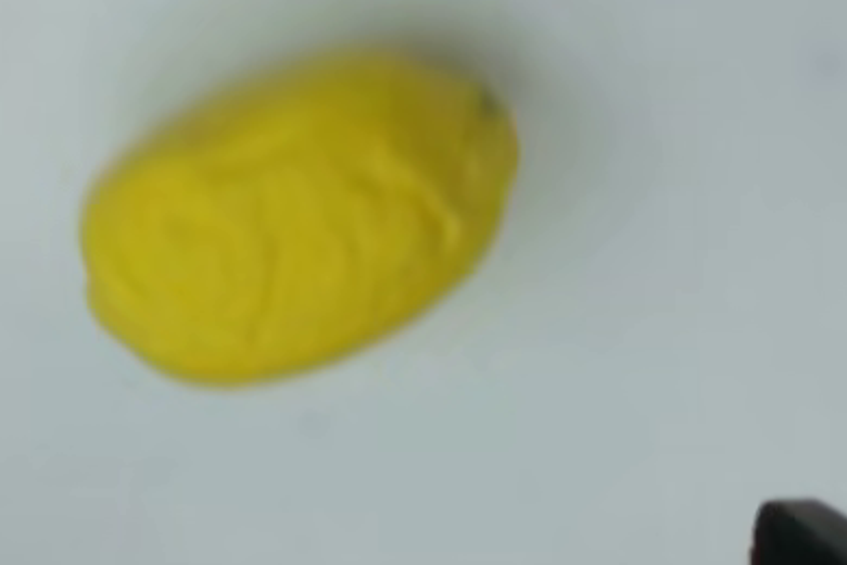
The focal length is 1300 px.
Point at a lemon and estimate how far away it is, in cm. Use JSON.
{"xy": [298, 218], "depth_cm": 21.5}
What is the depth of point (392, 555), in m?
0.302
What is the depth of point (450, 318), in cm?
28.2
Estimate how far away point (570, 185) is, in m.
0.271
